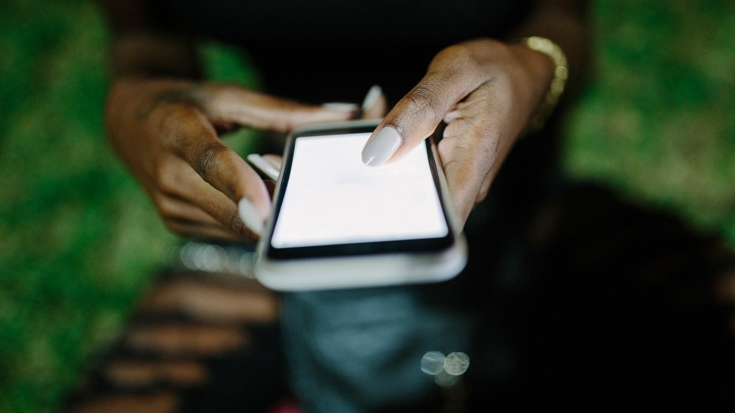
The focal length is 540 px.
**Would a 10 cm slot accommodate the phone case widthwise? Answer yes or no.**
Yes.

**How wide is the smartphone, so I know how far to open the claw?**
About 7.2 cm.

